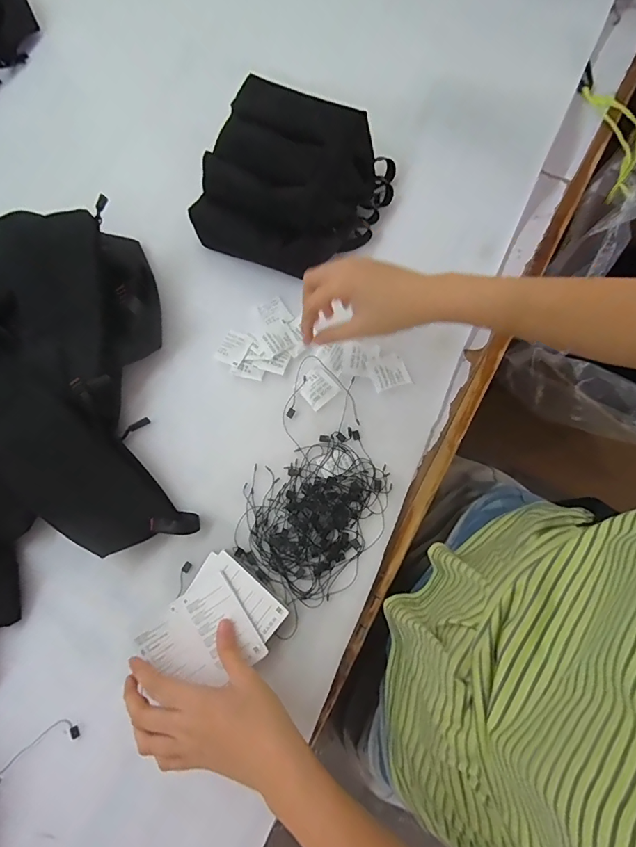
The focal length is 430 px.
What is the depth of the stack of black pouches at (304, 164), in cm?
50.8
